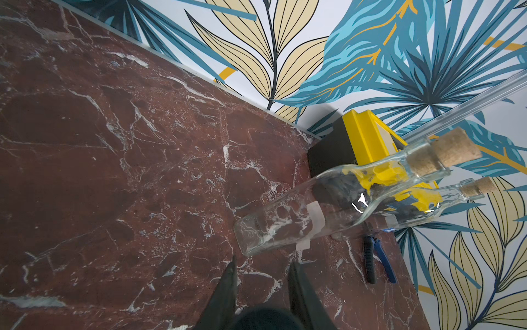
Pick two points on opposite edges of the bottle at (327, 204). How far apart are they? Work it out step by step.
True span ≈ 27.4 cm
Edges: (239, 246), (468, 138)
Apparent span = √((468 - 239)² + (246 - 138)²) = 253 px
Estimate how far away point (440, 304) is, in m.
0.549
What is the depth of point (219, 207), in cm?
29.8
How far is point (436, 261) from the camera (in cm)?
57.7
